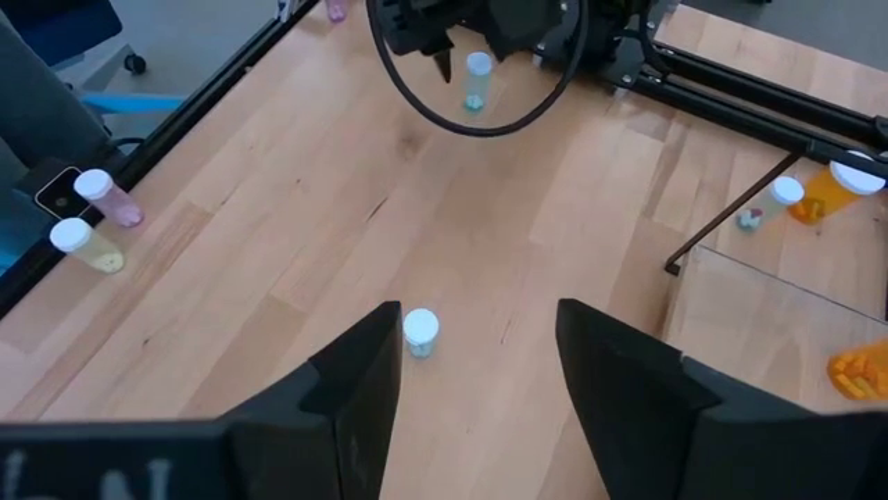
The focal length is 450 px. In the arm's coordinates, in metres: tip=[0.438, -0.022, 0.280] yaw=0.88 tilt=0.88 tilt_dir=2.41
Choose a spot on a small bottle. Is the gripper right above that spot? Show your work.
Small bottle: pixel (97, 188)
Spot straight below the gripper: (437, 444)
Error right in the picture ≈ -0.298 m
Error up in the picture ≈ 0.192 m
Picture right, in the arm's axes = (cos(yaw), sin(yaw)) = (cos(0.88), sin(0.88)) = (0.637, 0.771)
Picture up, in the arm's axes = (-sin(yaw), cos(yaw)) = (-0.771, 0.637)
Move = error right * picture right + error up * picture up = -0.298 * (0.637, 0.771) + 0.192 * (-0.771, 0.637) = (-0.338, -0.107) m
New position = tip + move = (0.438, -0.022) + (-0.338, -0.107) = (0.100, -0.129) m
Distance to move = sqrt((-0.338)^2 + (-0.107)^2) = 0.355 m
Lined up (within 0.02 m)? 0.355 >= 0.02, so no
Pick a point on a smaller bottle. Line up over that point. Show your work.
Smaller bottle: pixel (784, 193)
Spot straight below the gripper: (437, 444)
Error right in the picture ≈ 0.314 m
Error up in the picture ≈ 0.205 m
Picture right, in the arm's axes = (cos(yaw), sin(yaw)) = (cos(0.88), sin(0.88)) = (0.637, 0.771)
Picture up, in the arm's axes = (-sin(yaw), cos(yaw)) = (-0.771, 0.637)
Move = error right * picture right + error up * picture up = 0.314 * (0.637, 0.771) + 0.205 * (-0.771, 0.637) = (0.042, 0.373) m
New position = tip + move = (0.438, -0.022) + (0.042, 0.373) = (0.480, 0.351) m
Distance to move = sqrt(0.042^2 + 0.373^2) = 0.375 m
Lined up already (within 0.02 m)? 0.375 >= 0.02, so no
